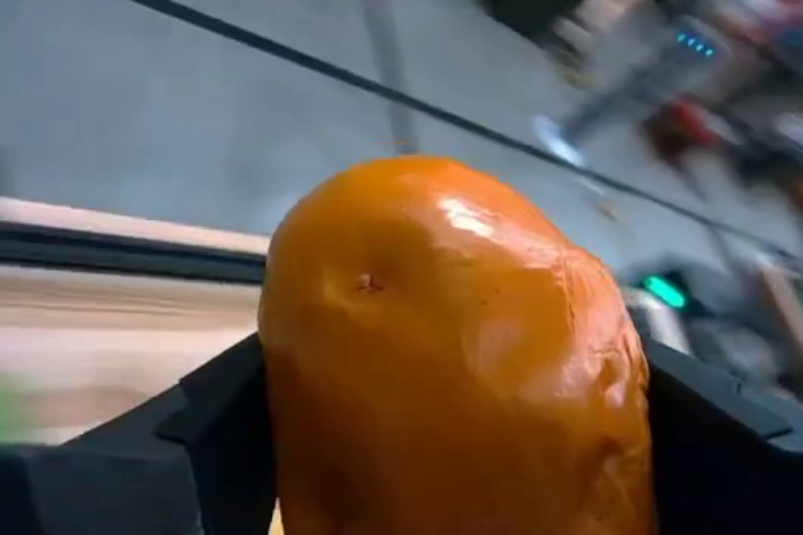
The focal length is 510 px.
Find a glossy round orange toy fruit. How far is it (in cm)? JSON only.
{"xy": [444, 346], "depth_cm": 6.7}
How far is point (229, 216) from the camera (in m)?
1.408
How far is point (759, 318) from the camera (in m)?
1.462
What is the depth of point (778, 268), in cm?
153.6
